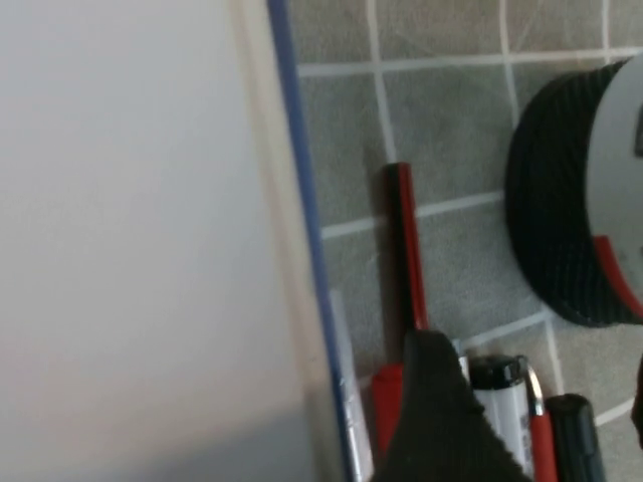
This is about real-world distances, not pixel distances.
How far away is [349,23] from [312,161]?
39mm

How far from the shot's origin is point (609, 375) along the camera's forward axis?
0.667ft

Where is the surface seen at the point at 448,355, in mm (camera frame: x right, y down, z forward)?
(22, 18, 102)

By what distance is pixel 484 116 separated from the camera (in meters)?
0.18

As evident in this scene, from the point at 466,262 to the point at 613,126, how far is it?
0.05 m

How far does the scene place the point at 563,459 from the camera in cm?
17.5

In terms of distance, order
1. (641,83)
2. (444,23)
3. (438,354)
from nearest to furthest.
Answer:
(438,354) < (641,83) < (444,23)

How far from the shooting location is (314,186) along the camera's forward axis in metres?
0.15

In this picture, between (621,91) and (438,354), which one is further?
(621,91)

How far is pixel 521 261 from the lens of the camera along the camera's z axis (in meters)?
0.18

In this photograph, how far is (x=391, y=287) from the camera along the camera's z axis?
0.16 m

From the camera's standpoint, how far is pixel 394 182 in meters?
0.16

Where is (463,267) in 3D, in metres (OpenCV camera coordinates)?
(0.043, 0.005, 0.176)

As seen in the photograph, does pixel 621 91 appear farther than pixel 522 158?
No

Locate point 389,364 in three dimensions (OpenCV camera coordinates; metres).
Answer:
(0.019, 0.030, 0.160)

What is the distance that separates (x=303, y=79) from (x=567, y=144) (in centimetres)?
7.4

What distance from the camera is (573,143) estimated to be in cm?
16.6

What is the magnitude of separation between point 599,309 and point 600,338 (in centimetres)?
3.6

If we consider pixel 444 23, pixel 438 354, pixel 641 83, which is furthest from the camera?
pixel 444 23

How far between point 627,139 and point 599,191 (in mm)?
14

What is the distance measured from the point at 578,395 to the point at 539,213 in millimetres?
58

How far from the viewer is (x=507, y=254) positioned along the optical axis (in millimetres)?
184

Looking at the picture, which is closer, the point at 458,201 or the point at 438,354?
the point at 438,354
